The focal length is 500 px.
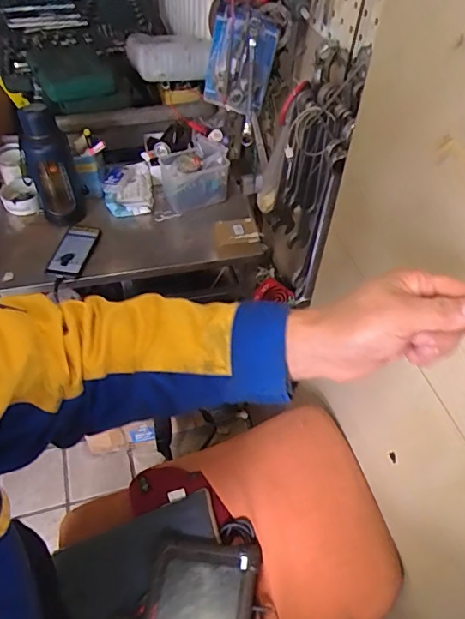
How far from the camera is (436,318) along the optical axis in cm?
36.1

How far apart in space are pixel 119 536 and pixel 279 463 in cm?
40.2

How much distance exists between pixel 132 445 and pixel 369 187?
133.9 centimetres

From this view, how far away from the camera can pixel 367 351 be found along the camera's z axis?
36.8cm

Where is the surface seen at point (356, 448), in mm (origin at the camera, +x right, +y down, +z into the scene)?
(221, 249, 887)

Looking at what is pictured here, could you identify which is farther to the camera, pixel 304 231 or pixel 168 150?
pixel 168 150

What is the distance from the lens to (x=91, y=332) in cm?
44.3

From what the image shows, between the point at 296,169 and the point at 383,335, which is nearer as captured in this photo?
the point at 383,335

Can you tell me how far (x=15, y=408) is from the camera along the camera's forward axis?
1.243 feet

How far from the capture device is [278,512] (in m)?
1.009

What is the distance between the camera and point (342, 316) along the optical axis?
1.224 ft

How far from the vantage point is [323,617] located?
0.850 m

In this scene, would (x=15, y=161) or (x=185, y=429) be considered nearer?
(x=15, y=161)

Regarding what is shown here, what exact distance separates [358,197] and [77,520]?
37.59 inches

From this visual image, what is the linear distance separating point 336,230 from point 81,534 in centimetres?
88.7

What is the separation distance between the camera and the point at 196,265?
1.176 m

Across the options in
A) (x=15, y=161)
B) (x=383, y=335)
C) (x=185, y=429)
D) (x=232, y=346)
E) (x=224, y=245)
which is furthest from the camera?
(x=185, y=429)

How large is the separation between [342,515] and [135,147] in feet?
3.758

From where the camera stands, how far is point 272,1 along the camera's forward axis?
1012 mm

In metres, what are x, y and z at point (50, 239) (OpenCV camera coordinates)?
(-0.454, -0.174, 1.236)

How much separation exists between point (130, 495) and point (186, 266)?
1.856 ft

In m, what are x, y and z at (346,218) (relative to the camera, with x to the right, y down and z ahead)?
(0.180, -0.145, 0.786)

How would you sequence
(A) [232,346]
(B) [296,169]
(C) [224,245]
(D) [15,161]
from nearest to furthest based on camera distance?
1. (A) [232,346]
2. (B) [296,169]
3. (C) [224,245]
4. (D) [15,161]
